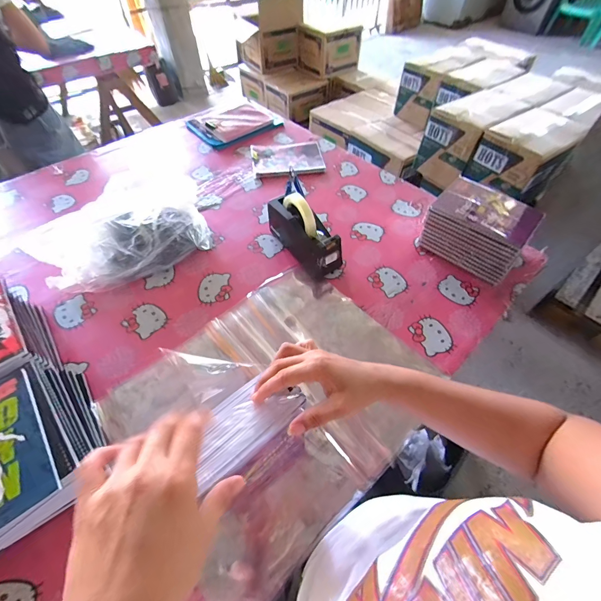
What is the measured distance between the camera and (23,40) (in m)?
1.228

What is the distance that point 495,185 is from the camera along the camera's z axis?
4.355ft

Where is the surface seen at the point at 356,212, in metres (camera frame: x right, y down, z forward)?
(0.152, -0.239, 0.839)

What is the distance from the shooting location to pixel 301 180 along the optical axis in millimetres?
917

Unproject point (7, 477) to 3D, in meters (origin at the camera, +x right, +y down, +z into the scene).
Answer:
(-0.365, 0.221, 0.385)

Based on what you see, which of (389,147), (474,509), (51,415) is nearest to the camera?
(474,509)

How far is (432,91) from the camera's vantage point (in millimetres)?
1735

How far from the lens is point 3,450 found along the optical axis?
1.315 feet

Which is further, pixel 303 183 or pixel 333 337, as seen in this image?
pixel 303 183

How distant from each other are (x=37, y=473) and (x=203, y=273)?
0.437 meters

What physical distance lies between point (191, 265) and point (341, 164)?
566 mm

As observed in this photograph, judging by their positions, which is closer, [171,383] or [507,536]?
[507,536]

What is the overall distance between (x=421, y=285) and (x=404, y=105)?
176.1 centimetres

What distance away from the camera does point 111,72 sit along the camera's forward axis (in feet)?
5.150

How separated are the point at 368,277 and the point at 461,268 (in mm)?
216

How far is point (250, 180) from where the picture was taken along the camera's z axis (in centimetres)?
91.6

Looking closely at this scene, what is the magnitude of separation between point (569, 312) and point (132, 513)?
2009 mm

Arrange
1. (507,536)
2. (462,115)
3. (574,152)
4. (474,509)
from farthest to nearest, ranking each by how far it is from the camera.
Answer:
(462,115) → (574,152) → (474,509) → (507,536)

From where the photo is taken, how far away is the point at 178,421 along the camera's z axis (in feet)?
0.743

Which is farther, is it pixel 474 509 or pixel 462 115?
pixel 462 115

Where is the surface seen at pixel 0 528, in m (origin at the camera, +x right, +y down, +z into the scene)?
(-0.345, 0.262, 0.356)

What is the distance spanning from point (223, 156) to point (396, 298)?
2.346 ft

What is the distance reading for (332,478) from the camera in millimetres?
465
